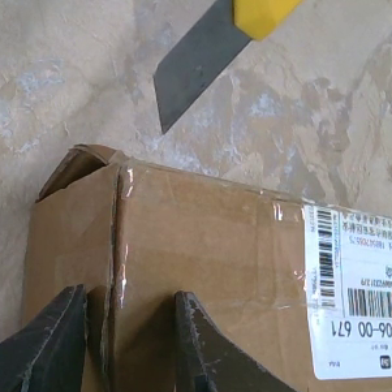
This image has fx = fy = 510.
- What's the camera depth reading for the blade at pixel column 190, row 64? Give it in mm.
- 122 mm
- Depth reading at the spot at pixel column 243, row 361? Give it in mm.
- 92 mm
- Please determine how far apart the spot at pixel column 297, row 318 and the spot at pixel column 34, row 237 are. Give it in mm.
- 100 mm
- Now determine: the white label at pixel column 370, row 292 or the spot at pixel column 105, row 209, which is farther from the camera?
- the white label at pixel column 370, row 292
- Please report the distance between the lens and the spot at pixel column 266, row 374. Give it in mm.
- 86 mm
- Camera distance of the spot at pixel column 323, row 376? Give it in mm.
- 178 mm
